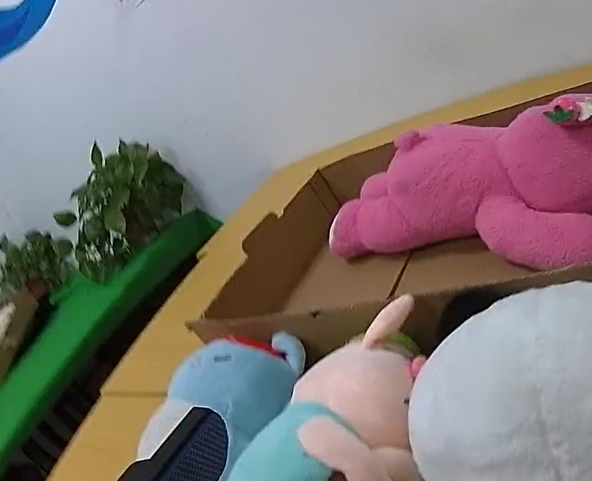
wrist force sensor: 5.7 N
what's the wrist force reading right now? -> 5.7 N
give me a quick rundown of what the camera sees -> A pink plush lies in an open cardboard box on a yellowish table, with more soft toys in blue, pale pink and white in front of it. Leafy green plants sit on a green surface at the left, against a pale wall.
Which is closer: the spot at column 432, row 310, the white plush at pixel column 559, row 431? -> the white plush at pixel column 559, row 431
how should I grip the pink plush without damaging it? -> Gently, around its soft body
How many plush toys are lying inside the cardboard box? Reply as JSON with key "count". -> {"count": 1}
